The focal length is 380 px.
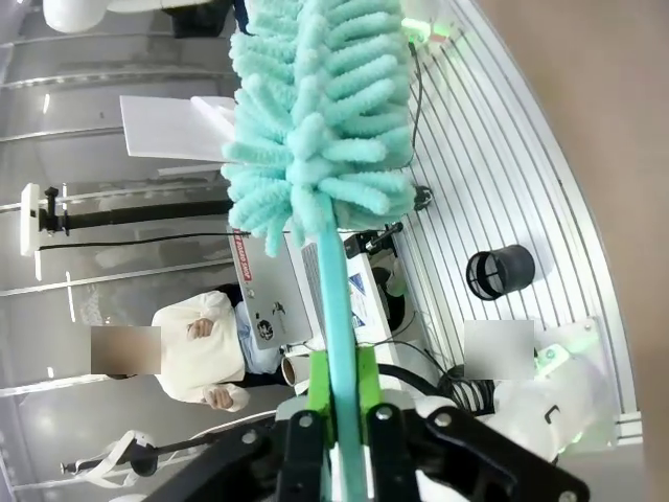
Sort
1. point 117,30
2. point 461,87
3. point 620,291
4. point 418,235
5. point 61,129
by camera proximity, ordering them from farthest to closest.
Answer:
point 117,30 → point 61,129 → point 418,235 → point 461,87 → point 620,291

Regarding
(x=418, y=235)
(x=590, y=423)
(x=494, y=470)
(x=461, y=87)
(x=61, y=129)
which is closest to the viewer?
(x=494, y=470)

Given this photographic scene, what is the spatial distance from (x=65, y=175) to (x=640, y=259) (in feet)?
10.213

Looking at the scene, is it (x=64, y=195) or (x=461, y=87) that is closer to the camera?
(x=461, y=87)

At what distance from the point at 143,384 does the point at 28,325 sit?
0.900 meters

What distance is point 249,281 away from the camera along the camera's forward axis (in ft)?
3.178

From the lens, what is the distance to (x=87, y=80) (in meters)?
2.443

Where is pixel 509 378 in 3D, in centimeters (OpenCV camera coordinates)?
(30.2, 20.7, 58.4)

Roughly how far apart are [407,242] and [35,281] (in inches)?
96.31

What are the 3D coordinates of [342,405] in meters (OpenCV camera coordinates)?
(0.002, 0.049, 0.120)

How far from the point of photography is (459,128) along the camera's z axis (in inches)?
26.63

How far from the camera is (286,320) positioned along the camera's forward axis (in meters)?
1.003

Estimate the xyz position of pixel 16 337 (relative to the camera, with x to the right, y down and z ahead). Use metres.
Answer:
(-2.096, 0.518, 1.802)

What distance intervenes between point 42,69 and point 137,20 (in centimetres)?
101.6

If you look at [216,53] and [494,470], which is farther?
[216,53]

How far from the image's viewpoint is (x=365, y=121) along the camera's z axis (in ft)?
0.437

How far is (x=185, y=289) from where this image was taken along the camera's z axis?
2.443 m

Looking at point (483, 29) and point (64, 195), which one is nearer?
point (483, 29)

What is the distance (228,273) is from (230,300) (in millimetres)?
937

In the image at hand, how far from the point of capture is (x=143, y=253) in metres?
2.369

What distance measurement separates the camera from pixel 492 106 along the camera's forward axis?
0.603 m

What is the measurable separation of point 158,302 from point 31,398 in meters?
1.141

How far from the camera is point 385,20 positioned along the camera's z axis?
13.4 centimetres
